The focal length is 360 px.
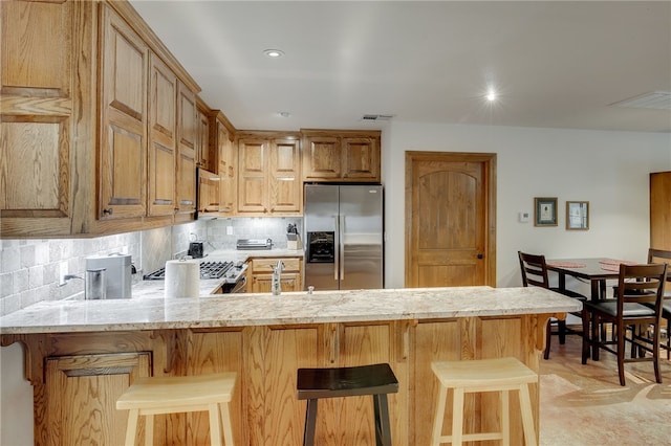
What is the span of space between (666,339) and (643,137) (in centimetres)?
240

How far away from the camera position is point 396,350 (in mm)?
1772

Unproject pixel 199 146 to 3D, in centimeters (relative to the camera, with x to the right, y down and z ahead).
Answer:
(-120, -68, 315)

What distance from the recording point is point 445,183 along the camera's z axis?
4.13 m

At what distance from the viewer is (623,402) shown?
8.85 ft

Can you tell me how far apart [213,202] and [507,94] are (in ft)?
9.29

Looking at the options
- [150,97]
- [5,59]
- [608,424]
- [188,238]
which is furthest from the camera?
[188,238]

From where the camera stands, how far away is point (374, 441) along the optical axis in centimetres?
177

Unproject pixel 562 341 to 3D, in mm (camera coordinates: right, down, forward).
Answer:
(2445, 1282, 3846)

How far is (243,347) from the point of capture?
5.53 ft

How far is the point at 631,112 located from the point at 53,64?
460 centimetres

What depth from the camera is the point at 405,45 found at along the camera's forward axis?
83.9 inches

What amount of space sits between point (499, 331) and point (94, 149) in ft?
6.83

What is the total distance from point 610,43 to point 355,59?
4.98 feet

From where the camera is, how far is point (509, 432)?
1.70 m

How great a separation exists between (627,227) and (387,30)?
4.24 meters

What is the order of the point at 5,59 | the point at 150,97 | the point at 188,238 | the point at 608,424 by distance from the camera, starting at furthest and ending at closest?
the point at 188,238
the point at 608,424
the point at 150,97
the point at 5,59

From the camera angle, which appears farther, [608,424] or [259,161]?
[259,161]

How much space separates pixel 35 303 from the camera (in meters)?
1.71

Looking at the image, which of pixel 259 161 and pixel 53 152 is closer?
pixel 53 152

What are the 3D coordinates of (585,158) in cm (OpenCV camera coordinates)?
(301, -78, 430)

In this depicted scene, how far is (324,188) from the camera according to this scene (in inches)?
161

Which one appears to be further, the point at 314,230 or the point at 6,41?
the point at 314,230
